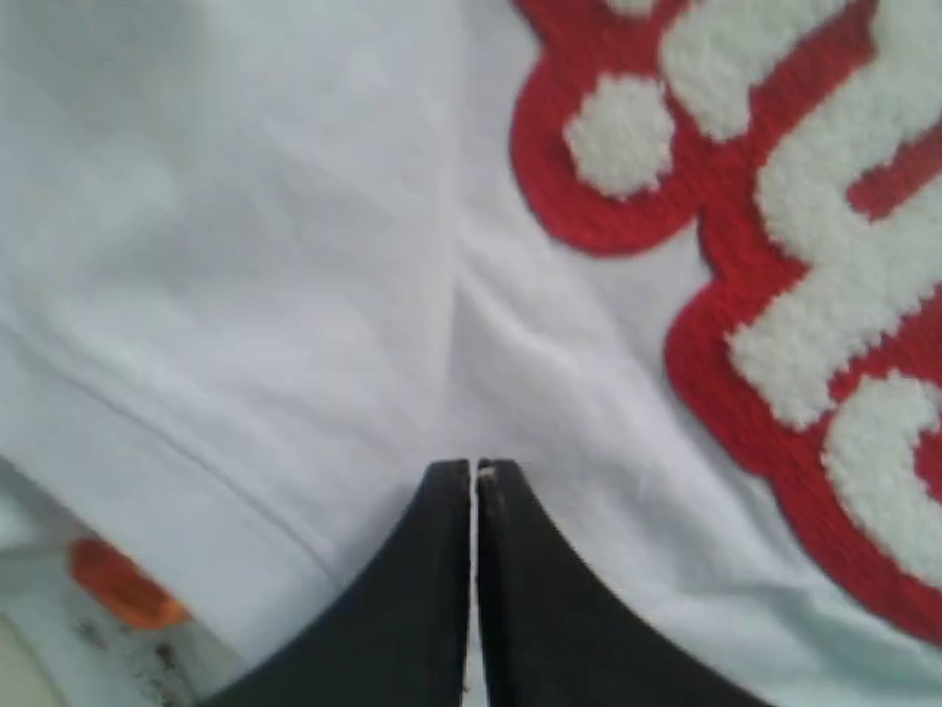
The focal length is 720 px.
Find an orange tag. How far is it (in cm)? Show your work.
Location: (125, 582)
Edge pixels: (72, 544), (166, 625)
Span in pixels = sqrt((166 - 72)^2 + (625 - 544)^2) = 124 px
Real span ≈ 2.6 cm
Distance from the camera = focal length * real span / span in pixels = 720 * 2.6 / 124 = 15.1 cm
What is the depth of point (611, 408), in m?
0.14
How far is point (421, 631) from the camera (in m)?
0.07
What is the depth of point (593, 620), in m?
0.07
